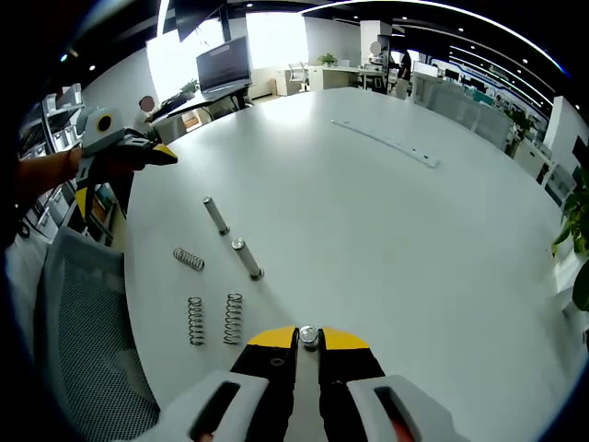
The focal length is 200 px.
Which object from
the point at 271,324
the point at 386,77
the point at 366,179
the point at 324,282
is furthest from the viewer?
the point at 386,77

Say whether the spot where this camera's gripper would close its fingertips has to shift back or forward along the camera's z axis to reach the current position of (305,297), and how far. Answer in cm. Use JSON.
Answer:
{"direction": "forward", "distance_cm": 6.1}

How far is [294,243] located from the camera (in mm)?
227

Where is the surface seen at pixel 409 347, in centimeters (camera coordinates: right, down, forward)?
(10.0, 10.5, 14.3)

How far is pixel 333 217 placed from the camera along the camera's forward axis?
9.75 inches

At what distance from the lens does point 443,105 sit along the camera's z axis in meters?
0.60

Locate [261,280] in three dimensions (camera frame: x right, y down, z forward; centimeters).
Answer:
(-4.4, 4.7, 20.1)

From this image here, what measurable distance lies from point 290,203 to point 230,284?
0.14 m

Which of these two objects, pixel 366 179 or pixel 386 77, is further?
pixel 386 77

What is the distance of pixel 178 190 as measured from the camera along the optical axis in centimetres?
32.8

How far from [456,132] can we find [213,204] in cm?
80.4

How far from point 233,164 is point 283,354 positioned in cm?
36.8

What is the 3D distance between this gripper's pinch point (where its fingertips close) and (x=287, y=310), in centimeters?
5.8

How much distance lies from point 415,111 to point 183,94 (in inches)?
104.78

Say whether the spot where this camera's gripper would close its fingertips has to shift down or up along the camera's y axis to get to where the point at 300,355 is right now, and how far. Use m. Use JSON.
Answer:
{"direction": "down", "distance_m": 0.045}

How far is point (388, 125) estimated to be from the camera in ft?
1.49

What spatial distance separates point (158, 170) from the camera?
1.339 feet

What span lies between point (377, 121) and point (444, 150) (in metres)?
0.21

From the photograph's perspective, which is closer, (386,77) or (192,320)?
(192,320)

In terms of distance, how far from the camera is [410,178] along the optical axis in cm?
29.5

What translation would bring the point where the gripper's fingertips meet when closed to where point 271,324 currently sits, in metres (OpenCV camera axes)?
(-0.035, 0.023, 0.046)

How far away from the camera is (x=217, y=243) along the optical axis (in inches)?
9.30

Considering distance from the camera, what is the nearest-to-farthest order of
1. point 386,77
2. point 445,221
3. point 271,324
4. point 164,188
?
point 271,324, point 445,221, point 164,188, point 386,77

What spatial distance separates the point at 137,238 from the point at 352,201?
1.219 ft

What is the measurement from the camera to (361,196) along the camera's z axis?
0.27 m

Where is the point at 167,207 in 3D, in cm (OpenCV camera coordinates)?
(-25.4, -5.3, 29.7)
